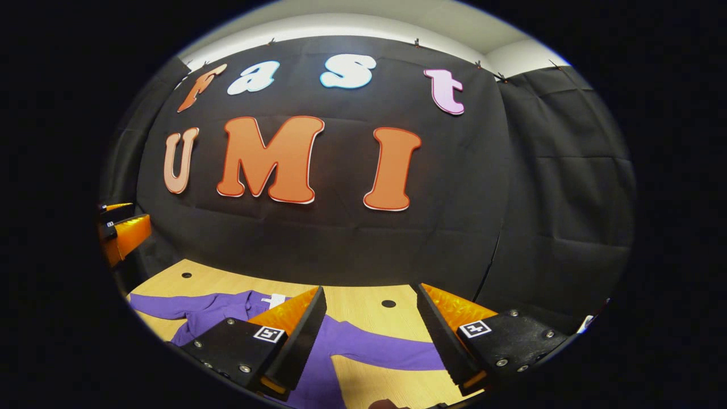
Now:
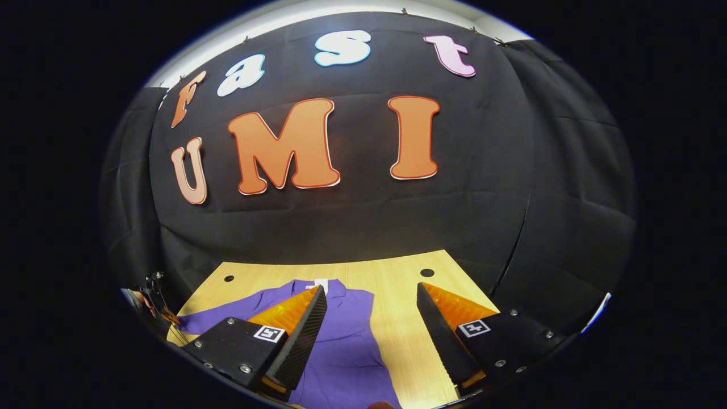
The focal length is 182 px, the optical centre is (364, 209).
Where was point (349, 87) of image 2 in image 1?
[342, 111]
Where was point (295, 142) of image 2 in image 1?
[280, 154]
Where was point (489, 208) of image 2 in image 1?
[457, 246]
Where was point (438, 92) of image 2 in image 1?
[423, 127]
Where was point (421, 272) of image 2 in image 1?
[383, 303]
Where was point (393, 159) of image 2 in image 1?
[368, 188]
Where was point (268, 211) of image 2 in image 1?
[239, 217]
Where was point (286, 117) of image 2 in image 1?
[279, 128]
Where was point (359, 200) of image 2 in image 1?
[327, 222]
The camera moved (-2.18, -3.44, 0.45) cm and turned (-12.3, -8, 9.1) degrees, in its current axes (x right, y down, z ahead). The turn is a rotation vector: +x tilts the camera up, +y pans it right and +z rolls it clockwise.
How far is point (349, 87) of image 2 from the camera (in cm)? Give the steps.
In image 1: (342, 111)
Lens distortion: too large to triangulate
Estimated depth: about 42.5 cm
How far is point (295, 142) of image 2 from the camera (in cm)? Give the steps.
In image 1: (280, 154)
Lens distortion: too large to triangulate
Estimated depth: about 48.5 cm
